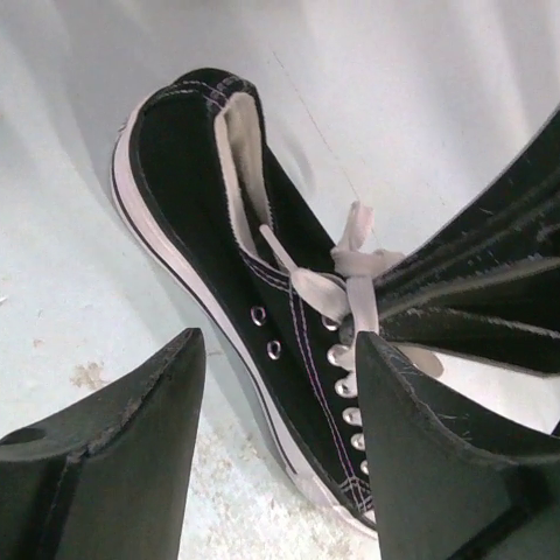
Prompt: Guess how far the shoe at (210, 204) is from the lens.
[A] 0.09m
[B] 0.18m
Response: B

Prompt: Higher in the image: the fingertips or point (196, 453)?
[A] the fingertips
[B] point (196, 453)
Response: A

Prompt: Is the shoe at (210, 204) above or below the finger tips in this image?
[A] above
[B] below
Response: A

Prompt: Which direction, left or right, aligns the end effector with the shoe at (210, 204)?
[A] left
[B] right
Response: A

